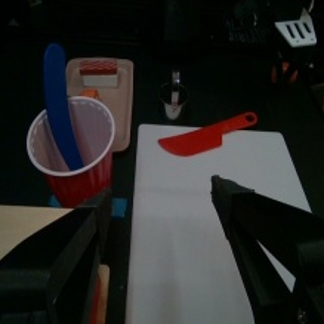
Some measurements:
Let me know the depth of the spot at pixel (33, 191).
Looks like 363 millimetres.
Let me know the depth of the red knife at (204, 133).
Looks like 431 millimetres.
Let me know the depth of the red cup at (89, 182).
Looks like 230 millimetres.
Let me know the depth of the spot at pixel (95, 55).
Looks like 554 millimetres.
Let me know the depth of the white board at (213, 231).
Looks like 337 millimetres.
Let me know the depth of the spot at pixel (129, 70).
Looks like 517 millimetres.
